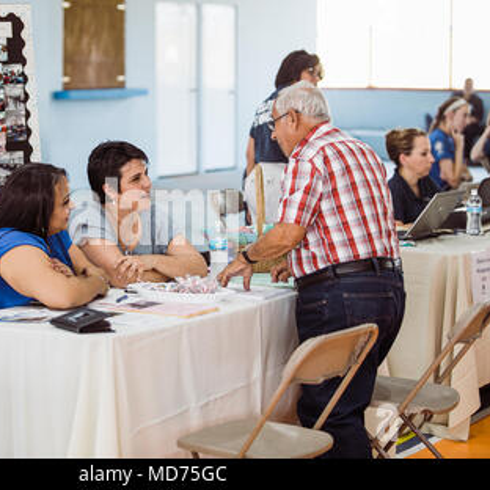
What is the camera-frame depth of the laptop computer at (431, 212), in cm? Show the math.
Edges: (405, 240), (459, 190)
True size across the line of sight ≈ 32.0 cm
Size in pixels = sqrt((459 - 405)^2 + (240 - 190)^2) = 74 px
Focal length ≈ 1070 px
Distance from the camera = focal length * true size / size in pixels = 1070 * 32.0 / 74 = 462.7 cm
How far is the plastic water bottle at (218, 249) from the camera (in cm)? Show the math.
Edges: (218, 221), (219, 273)
True size across the line of sight ≈ 18.6 cm
Size in pixels = sqrt((219 - 218)^2 + (273 - 221)^2) = 52 px
Distance from the camera = focal length * true size / size in pixels = 1070 * 18.6 / 52 = 382.7 cm
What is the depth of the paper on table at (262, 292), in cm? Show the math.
Edges: (228, 290), (290, 290)
True size across the line of sight ≈ 20.4 cm
Size in pixels = 290 - 228 = 62 px
Distance from the camera = focal length * true size / size in pixels = 1070 * 20.4 / 62 = 352.1 cm
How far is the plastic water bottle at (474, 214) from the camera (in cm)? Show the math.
Edges: (474, 188), (474, 235)
True size across the line of sight ≈ 21.2 cm
Size in pixels = 235 - 188 = 47 px
Distance from the camera = focal length * true size / size in pixels = 1070 * 21.2 / 47 = 482.6 cm
